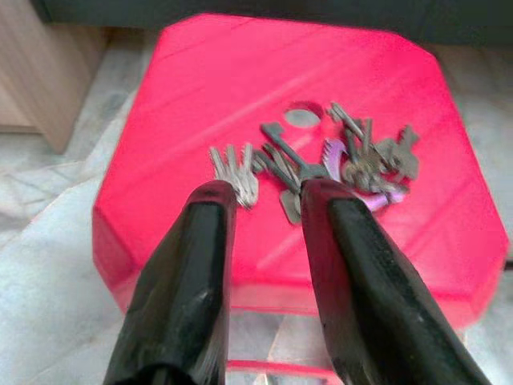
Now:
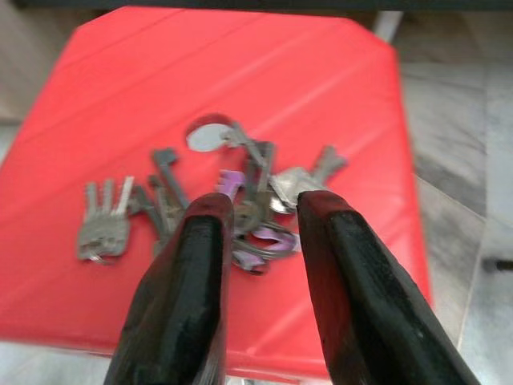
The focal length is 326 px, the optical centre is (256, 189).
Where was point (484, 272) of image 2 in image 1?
hidden
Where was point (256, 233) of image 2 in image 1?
[369, 187]
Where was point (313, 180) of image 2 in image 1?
[401, 150]
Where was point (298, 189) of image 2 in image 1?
[392, 155]
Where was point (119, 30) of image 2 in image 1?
[206, 30]
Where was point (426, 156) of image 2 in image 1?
hidden
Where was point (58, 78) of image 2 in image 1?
[159, 65]
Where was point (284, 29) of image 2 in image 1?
[346, 40]
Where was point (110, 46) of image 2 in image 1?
[201, 42]
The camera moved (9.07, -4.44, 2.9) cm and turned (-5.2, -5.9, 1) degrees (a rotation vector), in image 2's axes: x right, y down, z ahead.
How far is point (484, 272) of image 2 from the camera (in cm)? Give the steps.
In image 1: hidden, so can't triangulate
Depth by eye ≈ 60.7 cm
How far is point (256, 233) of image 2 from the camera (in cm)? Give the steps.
In image 1: (369, 187)
Lens distortion: small
With the camera's turn undone = (369, 187) rotated by (5.2, 5.9, -1) degrees = (409, 154)
Disparity in x = 409 - 256 = 153 px
Pixels from centre = 409 - 256 = 153 px
Depth = (focal length * move right - pixels from centre * move ahead) / disparity = (326 * 9.07 - 153 * 2.9) / 153 = (2956.82 - 443.7) / 153 = 2513.12 / 153 = 16.4 cm
